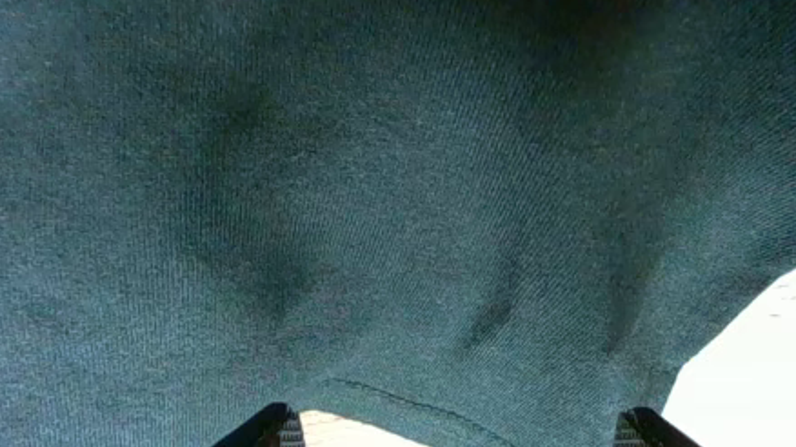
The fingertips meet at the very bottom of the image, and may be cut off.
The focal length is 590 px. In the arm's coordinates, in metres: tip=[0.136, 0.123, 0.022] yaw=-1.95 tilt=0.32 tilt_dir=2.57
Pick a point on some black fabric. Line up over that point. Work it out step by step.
Black fabric: pixel (378, 160)
Where the gripper would land: (466, 297)
Offset right in the image ≈ -0.014 m
Offset up in the image ≈ 0.032 m
Image right, in the arm's axes = (cos(yaw), sin(yaw)) = (cos(-1.95), sin(-1.95)) = (-0.370, -0.929)
Image up, in the arm's axes = (-sin(yaw), cos(yaw)) = (0.929, -0.370)
Move = offset right * image right + offset up * image up = -0.014 * (-0.370, -0.929) + 0.032 * (0.929, -0.370) = (0.035, 0.001) m
Target = tip + move = (0.136, 0.123) + (0.035, 0.001) = (0.171, 0.124) m
Distance to move = sqrt(0.035^2 + 0.001^2) = 0.035 m
Lined up before the move (within 0.02 m)? 0.035 >= 0.02, so no
